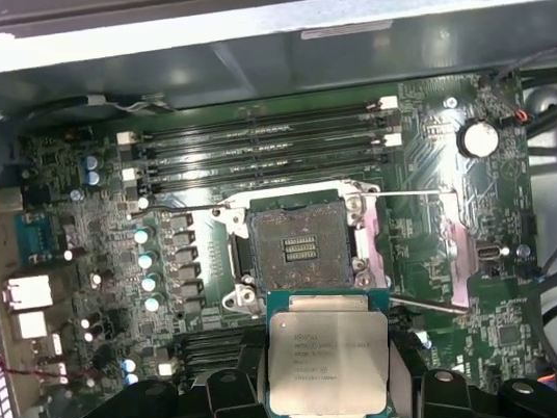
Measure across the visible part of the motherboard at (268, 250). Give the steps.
Actual size ≈ 30.8 cm
Edges: (0, 276), (533, 226)
Apparent size = √((533 − 0)² + (276 − 226)²) = 535 px
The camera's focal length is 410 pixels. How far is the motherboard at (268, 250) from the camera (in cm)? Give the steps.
Distance from the camera = focal length × actual size ÷ apparent size = 410 × 30.8 ÷ 535 = 23.6 cm
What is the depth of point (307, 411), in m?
0.144
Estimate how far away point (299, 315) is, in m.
0.144
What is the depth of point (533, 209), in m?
0.263
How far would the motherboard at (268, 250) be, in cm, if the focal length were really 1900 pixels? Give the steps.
Distance from the camera = focal length × actual size ÷ apparent size = 1900 × 30.8 ÷ 535 = 109.4 cm
